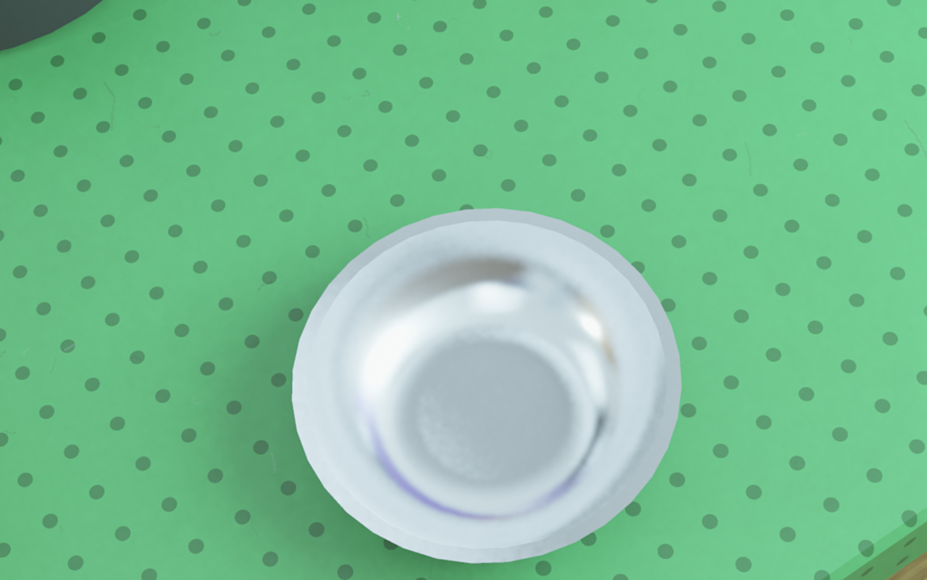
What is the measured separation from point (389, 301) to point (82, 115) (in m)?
0.10

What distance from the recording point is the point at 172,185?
0.46 metres

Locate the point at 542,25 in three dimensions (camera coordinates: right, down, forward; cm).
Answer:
(1.9, -6.3, 47.7)

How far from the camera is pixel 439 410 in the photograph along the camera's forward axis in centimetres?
42.8

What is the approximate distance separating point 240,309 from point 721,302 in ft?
0.35

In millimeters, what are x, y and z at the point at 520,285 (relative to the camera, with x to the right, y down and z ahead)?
(12, -1, 436)

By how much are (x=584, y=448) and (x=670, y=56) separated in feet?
0.34

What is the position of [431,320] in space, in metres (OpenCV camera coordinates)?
(-0.007, 0.007, 0.437)

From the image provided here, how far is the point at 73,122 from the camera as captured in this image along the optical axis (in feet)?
1.55

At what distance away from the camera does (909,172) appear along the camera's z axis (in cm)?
45.3

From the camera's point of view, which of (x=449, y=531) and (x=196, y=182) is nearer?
(x=449, y=531)

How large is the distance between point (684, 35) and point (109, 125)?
137 mm

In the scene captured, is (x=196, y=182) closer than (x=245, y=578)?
No

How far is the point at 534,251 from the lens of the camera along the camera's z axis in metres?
0.43

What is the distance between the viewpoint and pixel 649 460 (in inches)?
15.79

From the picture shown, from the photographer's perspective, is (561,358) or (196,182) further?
(196,182)

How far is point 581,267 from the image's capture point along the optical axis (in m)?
0.43

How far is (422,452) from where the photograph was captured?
0.42 meters

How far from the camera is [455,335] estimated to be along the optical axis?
437 mm

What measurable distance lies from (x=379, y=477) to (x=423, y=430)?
16mm
